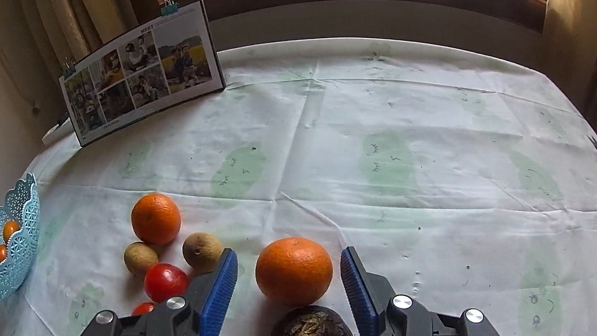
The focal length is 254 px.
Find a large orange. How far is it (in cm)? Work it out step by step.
Pixel: (293, 269)
Opposite edges: (257, 257), (330, 285)
Apparent size = sqrt((330 - 257)^2 + (285 - 257)^2) = 78 px
Physical size ≈ 3.8 cm
Depth = focal length * physical size / apparent size = 254 * 3.8 / 78 = 12.4 cm
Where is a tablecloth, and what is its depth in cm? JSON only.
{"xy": [415, 163], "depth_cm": 18.3}
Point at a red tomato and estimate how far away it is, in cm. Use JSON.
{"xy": [165, 281], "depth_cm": 13.1}
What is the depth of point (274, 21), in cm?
57.1
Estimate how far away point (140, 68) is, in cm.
30.0
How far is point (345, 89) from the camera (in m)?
0.272
